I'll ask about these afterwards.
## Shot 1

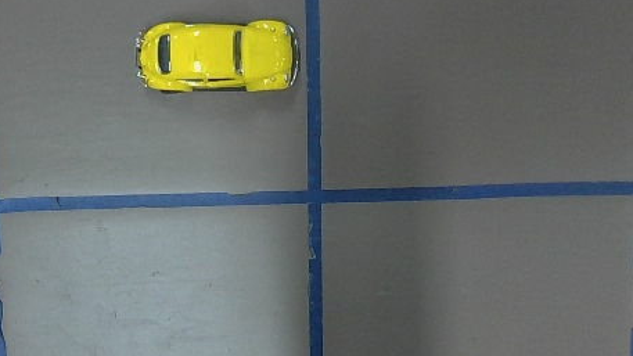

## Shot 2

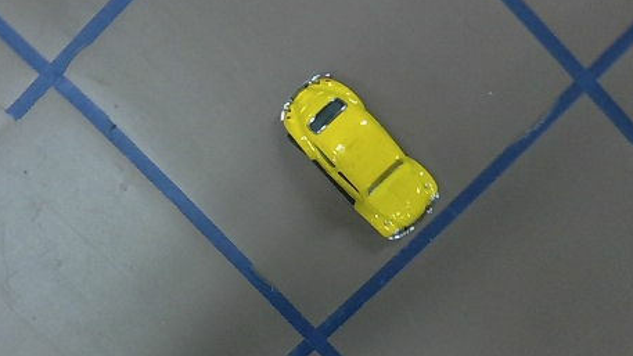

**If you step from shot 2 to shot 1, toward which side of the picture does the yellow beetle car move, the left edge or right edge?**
Left edge

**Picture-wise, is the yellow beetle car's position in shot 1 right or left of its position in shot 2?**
Left

